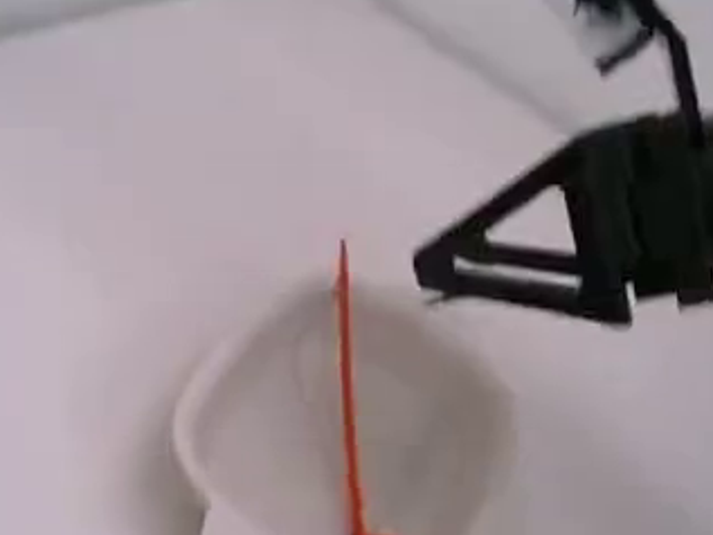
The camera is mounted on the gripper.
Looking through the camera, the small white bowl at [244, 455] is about 16 inches away.
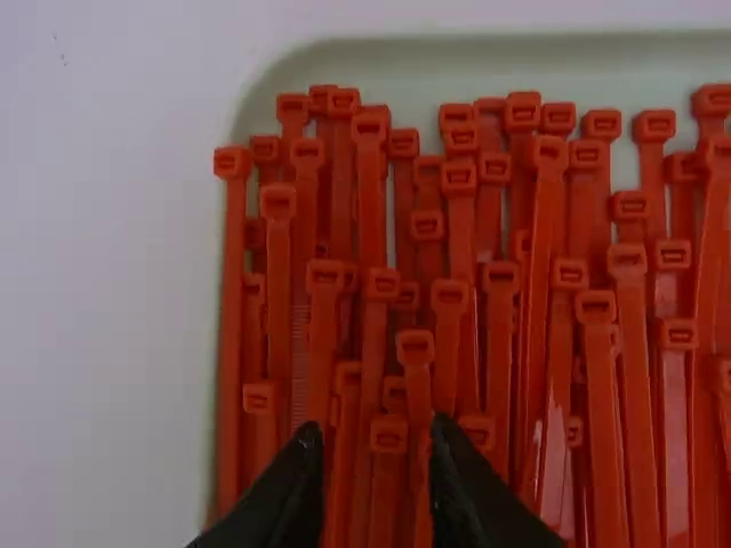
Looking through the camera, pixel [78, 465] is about 5 inches away.
